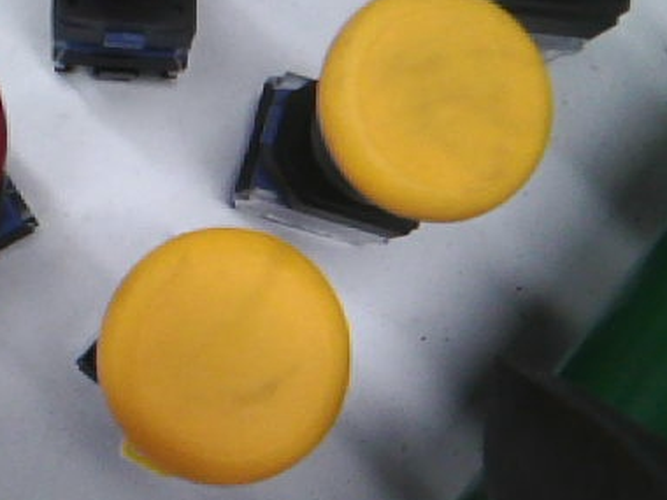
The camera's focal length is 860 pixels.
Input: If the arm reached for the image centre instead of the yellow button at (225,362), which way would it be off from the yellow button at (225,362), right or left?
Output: right
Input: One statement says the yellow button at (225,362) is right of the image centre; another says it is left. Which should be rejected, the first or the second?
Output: the first
